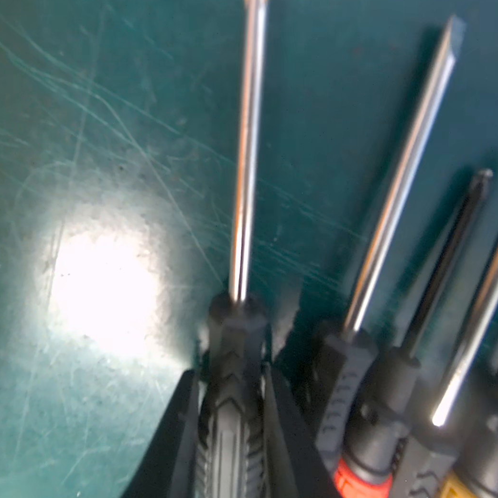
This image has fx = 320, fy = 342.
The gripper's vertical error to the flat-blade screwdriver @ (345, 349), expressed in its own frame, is 23 millimetres up.
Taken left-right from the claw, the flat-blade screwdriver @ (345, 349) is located 32 millimetres to the right.
